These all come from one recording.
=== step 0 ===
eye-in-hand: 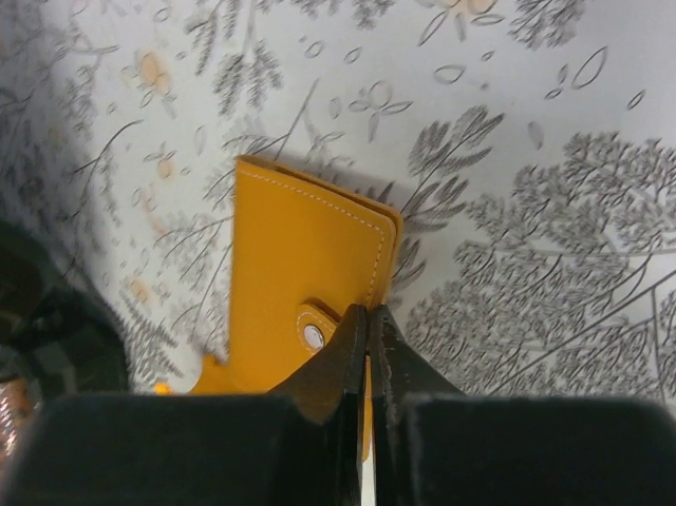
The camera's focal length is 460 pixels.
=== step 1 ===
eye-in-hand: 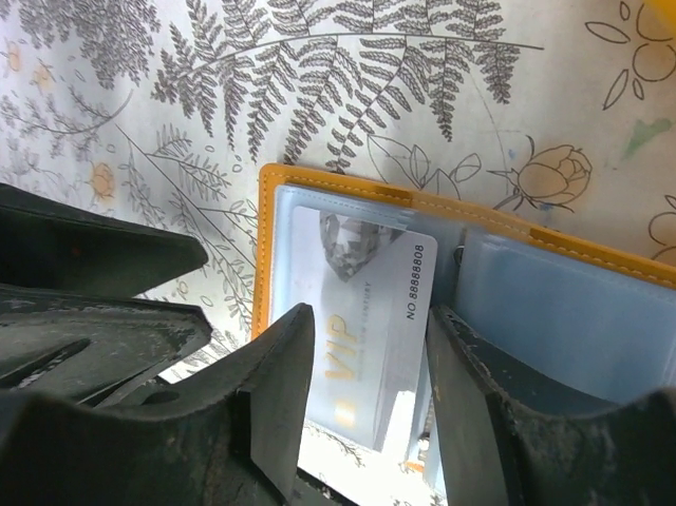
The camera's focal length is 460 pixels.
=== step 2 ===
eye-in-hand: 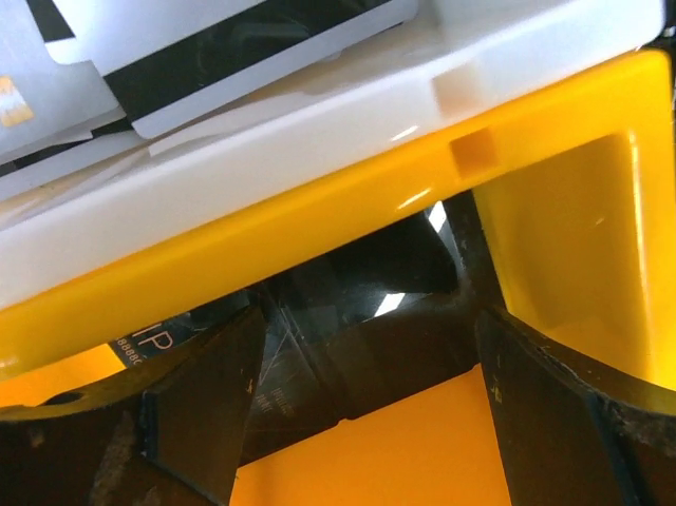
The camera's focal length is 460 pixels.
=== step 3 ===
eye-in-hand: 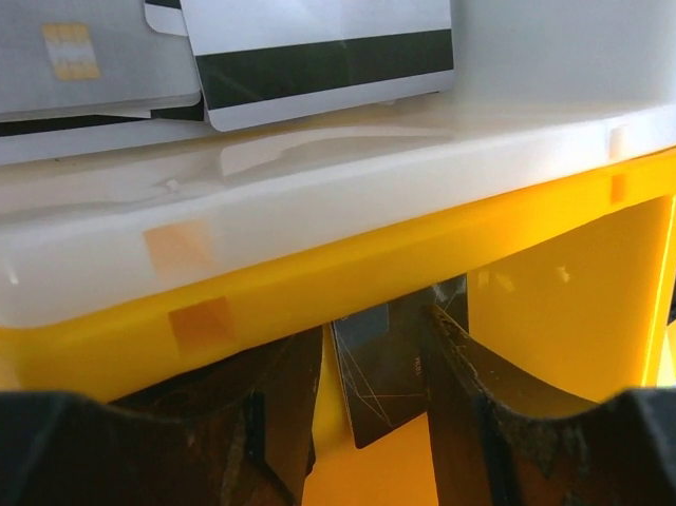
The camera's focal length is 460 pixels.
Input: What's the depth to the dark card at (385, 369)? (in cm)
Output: ~17.3 centimeters
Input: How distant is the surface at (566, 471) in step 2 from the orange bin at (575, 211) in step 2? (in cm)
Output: ~5.0 centimeters
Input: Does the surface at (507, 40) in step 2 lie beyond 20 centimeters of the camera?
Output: no
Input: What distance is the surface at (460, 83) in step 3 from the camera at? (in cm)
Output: ~15.4 centimeters
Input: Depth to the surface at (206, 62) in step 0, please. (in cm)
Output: ~18.5 centimeters
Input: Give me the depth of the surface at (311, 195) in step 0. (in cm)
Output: ~16.2 centimeters
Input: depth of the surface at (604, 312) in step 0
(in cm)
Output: ~12.8 centimeters
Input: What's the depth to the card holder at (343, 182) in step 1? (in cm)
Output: ~16.1 centimeters
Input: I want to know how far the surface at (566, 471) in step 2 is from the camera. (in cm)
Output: ~7.7 centimeters
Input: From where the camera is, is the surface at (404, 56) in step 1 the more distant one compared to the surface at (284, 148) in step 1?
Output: no
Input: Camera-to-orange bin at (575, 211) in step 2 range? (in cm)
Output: ~9.1 centimeters
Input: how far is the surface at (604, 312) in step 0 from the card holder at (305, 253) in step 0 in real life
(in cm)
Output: ~10.1 centimeters
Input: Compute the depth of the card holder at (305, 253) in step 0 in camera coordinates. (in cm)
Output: ~17.1 centimeters
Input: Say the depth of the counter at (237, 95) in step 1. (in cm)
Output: ~18.1 centimeters
